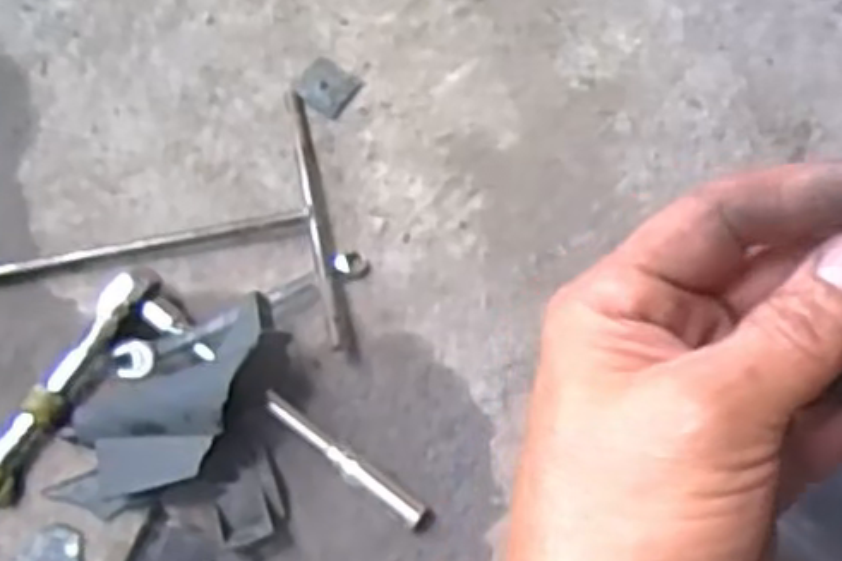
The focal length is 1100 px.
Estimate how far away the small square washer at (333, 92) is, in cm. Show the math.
Opposite edges: (303, 71), (349, 105)
Actual size ≈ 3.7 cm
Size in the image = sqrt((349 - 303)^2 + (105 - 71)^2) = 57 px
Distance from the camera = focal length * actual size / size in the image = 1100 * 3.7 / 57 = 71.4 cm
